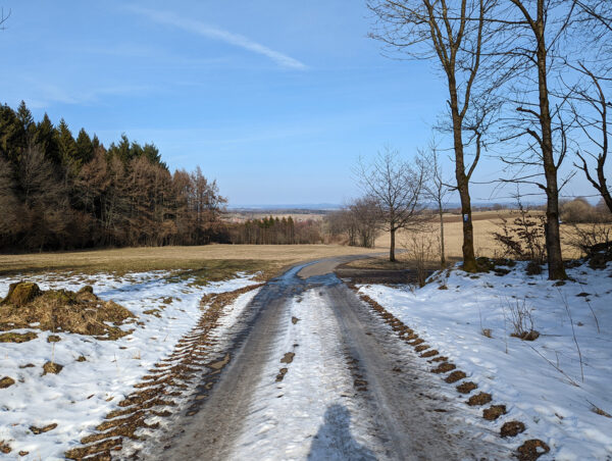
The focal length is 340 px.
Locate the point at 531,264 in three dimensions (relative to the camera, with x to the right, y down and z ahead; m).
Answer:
(6.92, 1.05, 10.41)

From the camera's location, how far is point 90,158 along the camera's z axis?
5244cm

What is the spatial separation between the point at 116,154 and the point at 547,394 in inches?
2440

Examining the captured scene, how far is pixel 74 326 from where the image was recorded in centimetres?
688

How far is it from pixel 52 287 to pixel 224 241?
197 feet

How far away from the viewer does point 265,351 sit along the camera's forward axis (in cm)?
661

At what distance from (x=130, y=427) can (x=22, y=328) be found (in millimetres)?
3932

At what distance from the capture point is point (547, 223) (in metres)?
9.21

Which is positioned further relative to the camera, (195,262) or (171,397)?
(195,262)

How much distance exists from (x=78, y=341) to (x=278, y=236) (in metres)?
72.8

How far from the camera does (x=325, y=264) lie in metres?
27.5

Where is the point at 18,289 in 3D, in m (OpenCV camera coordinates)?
(-6.20, 1.27, 7.33)

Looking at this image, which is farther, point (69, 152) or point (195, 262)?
point (69, 152)

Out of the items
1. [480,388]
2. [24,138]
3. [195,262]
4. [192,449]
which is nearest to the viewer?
[192,449]

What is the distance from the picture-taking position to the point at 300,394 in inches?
179

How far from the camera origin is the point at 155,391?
4.98 metres

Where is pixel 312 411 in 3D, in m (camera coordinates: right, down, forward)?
(0.08, 2.17, 4.07)

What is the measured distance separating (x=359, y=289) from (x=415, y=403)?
9.51 meters

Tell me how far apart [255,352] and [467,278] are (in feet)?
24.7

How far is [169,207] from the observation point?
5947cm

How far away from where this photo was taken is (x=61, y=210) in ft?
133

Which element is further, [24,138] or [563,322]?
[24,138]

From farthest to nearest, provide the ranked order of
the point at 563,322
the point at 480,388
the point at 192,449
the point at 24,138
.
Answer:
the point at 24,138 → the point at 563,322 → the point at 480,388 → the point at 192,449
